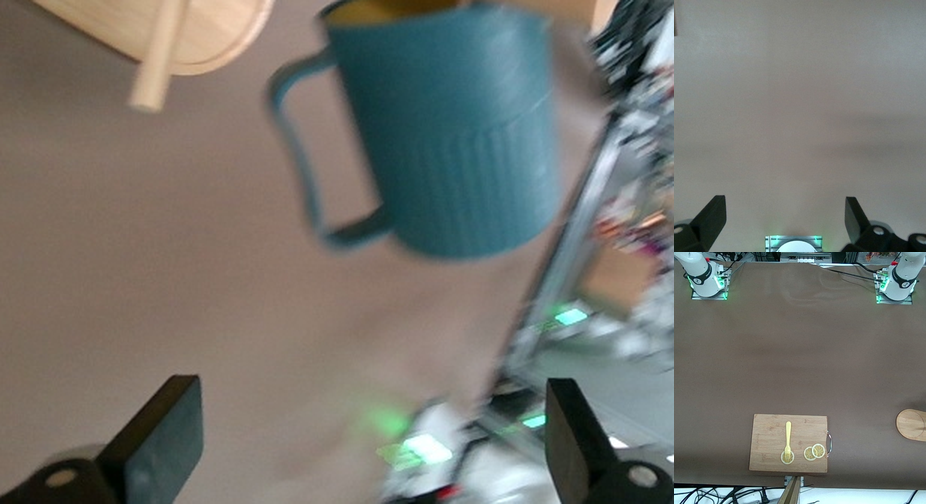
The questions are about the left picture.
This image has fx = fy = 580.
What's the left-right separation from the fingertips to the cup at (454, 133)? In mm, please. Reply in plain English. To line the gripper up with the cup at (454, 133), it needs to move 24mm to the right.
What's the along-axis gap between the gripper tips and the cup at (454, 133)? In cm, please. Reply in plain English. Looking down the gripper's axis, the fingertips are behind the cup at (454, 133) by 3.9cm.
